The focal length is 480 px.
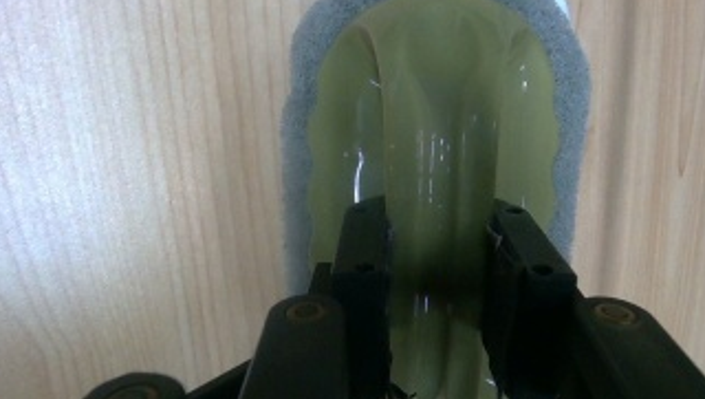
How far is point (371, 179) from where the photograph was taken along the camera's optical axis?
0.102 metres

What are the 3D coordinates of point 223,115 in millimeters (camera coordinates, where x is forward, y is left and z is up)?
(162, 42, 27)

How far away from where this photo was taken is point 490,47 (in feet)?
0.296

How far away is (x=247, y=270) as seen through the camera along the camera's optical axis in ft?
0.570

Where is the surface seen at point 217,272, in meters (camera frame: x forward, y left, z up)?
(0.171, 0.047, -0.026)

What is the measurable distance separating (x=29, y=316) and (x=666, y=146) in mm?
264

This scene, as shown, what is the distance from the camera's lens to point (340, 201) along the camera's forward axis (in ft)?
0.355

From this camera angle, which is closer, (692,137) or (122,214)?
(122,214)

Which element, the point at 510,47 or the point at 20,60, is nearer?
the point at 510,47

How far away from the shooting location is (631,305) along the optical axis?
0.070 meters

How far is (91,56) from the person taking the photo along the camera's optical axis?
149 millimetres

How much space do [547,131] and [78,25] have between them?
0.443 ft

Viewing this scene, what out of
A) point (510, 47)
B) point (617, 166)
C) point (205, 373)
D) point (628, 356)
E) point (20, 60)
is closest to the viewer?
point (628, 356)

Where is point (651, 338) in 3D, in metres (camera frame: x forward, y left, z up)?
(0.062, -0.041, -0.019)

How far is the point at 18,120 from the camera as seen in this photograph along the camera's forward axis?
0.482 ft

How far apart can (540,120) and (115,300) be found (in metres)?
0.143

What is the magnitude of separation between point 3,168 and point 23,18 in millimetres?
43

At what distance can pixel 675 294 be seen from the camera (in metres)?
0.236

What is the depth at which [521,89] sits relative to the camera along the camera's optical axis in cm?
9.8

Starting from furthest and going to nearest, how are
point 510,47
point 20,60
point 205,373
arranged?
point 205,373 > point 20,60 > point 510,47

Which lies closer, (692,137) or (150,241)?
(150,241)

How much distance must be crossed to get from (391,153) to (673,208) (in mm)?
201

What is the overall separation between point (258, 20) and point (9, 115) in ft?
0.256
